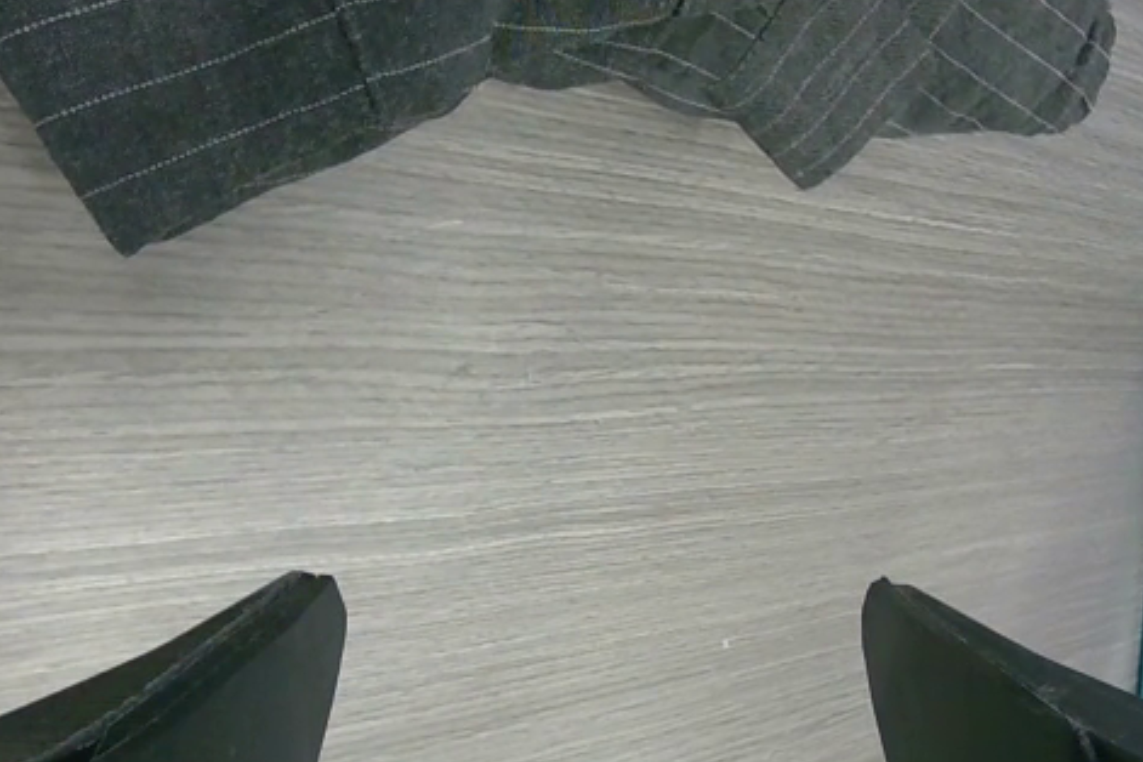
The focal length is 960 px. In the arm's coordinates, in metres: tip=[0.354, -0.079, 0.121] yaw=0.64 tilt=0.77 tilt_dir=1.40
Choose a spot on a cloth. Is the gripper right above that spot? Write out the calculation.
Cloth: at (207, 44)
Where the gripper would land: (347, 415)
Offset right in the image ≈ -0.032 m
Offset up in the image ≈ 0.079 m
Image right, in the arm's axes = (cos(yaw), sin(yaw)) = (cos(0.64), sin(0.64)) = (0.802, 0.597)
Image up, in the arm's axes = (-sin(yaw), cos(yaw)) = (-0.597, 0.802)
Move = offset right * image right + offset up * image up = -0.032 * (0.802, 0.597) + 0.079 * (-0.597, 0.802) = (-0.073, 0.044) m
Goal = tip + move = (0.354, -0.079) + (-0.073, 0.044) = (0.281, -0.035) m
Length of the move = sqrt((-0.073)^2 + 0.044^2) = 0.085 m
Lined up (within 0.02 m)? 0.085 >= 0.02, so no
